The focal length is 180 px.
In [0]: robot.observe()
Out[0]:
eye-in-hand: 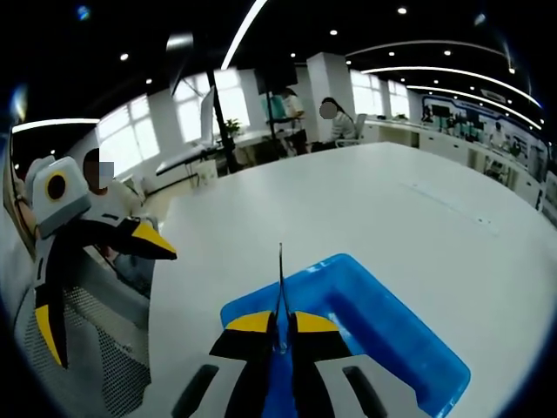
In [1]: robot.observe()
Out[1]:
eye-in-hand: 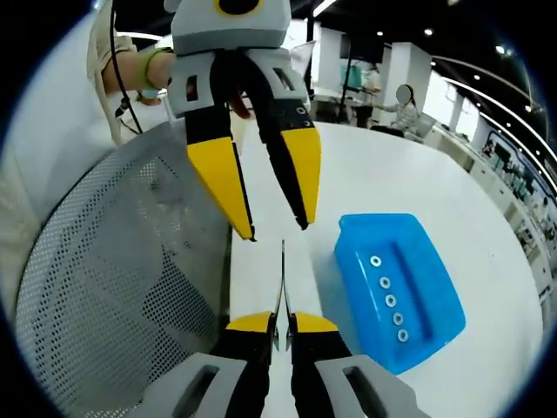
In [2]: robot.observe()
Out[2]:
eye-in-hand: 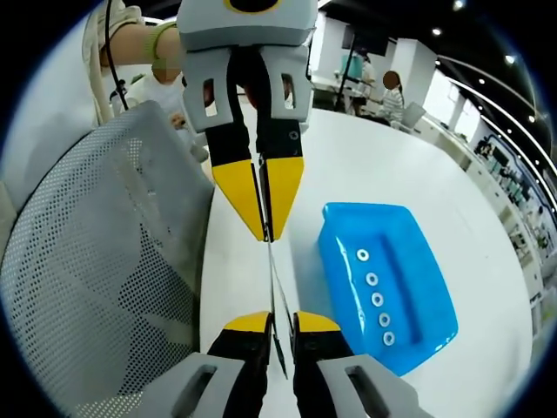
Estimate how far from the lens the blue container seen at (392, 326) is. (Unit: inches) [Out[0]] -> 4.3
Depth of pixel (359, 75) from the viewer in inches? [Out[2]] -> 46.0
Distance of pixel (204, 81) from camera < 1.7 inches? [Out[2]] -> no
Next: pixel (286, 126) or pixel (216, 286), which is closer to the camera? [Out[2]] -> pixel (286, 126)
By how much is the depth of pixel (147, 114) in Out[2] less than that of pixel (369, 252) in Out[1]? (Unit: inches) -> 3.3
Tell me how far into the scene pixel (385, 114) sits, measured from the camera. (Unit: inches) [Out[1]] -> 117.2
